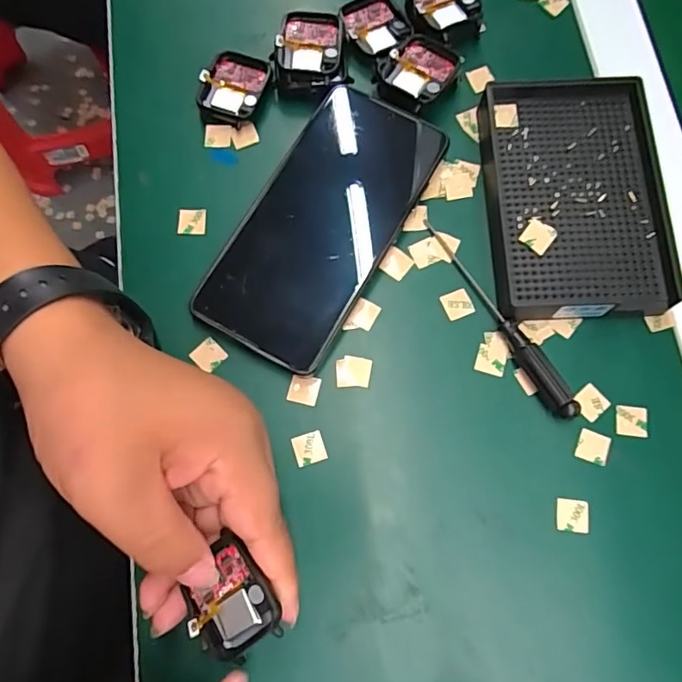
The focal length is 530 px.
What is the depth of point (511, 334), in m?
0.28
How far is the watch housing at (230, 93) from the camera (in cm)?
31.9
